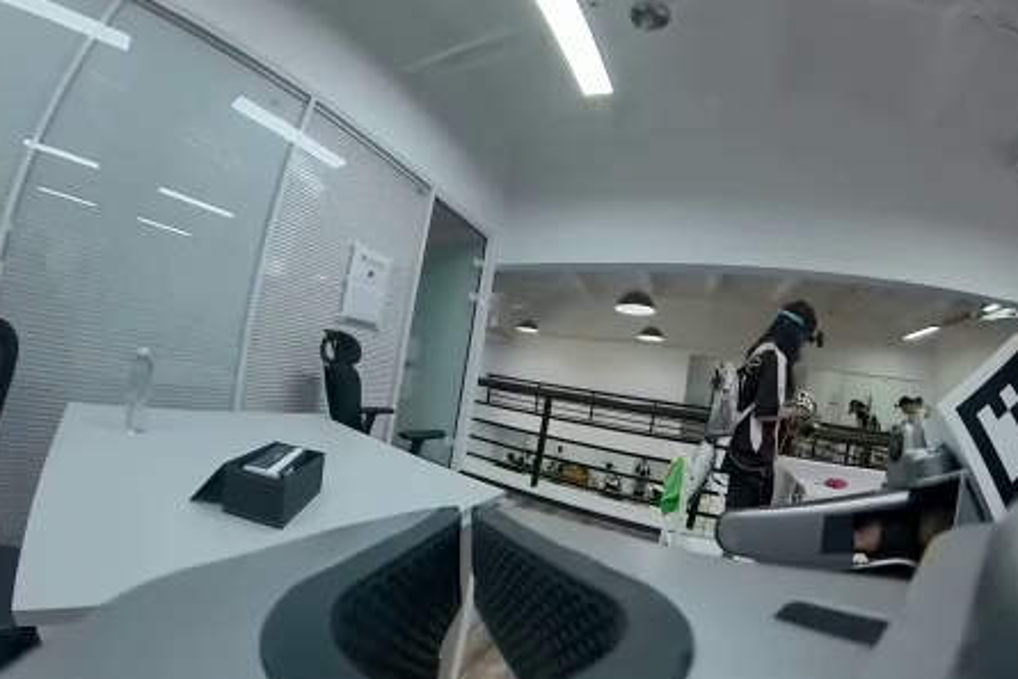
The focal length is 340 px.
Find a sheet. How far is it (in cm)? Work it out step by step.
Position in the image: (367, 270)
Opposite edges: (360, 323), (372, 250)
Span in pixels = √((372 - 360)² + (323 - 250)²) = 74 px
Real span ≈ 45.5 cm
Distance = focal length · real span / span in pixels = 340 · 45.5 / 74 = 209.1 cm
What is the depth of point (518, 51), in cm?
195.7
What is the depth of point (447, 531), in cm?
9.3
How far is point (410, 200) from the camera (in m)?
2.310
